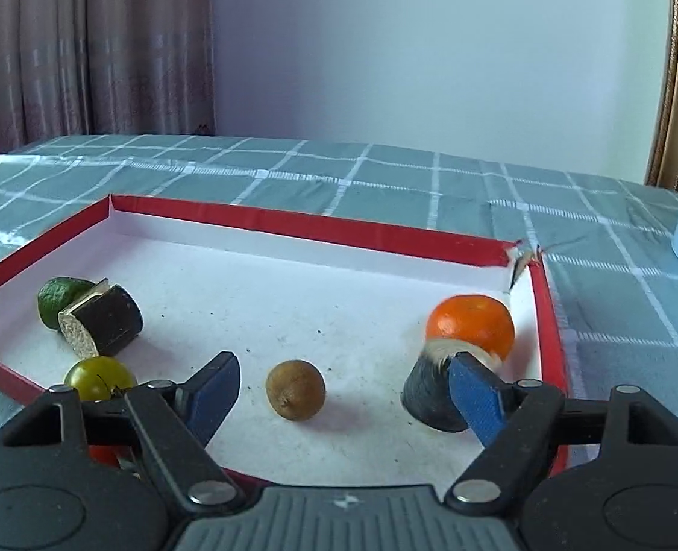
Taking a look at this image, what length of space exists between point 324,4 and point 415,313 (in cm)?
103.5

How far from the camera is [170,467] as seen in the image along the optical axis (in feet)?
0.21

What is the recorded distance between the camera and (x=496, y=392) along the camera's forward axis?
9.8cm

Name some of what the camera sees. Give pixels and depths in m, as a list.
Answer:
- small brown fruit (295, 389): 0.183 m
- dark cut cylinder (429, 393): 0.178 m
- orange (471, 327): 0.204 m
- green fruit (58, 297): 0.216 m
- yellow-green tomato (100, 377): 0.165 m
- red-rimmed tray (290, 222): 0.302 m

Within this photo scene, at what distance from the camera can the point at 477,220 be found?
386 millimetres

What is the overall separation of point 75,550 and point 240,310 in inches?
8.64

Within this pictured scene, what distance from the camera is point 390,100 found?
1.05m

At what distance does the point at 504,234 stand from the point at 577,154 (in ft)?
2.31

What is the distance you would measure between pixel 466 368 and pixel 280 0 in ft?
4.00

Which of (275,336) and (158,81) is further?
(158,81)

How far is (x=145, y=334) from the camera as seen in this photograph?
0.770 ft

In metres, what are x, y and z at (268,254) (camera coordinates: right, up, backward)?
(-0.049, 0.015, -0.310)

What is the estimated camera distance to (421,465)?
17.2cm

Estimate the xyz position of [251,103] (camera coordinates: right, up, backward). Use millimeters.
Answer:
(-258, 500, -1239)

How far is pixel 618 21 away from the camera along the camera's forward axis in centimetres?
71.2

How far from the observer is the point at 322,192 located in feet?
1.43

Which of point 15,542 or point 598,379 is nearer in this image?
point 15,542

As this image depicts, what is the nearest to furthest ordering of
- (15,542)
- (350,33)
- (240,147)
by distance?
1. (15,542)
2. (240,147)
3. (350,33)
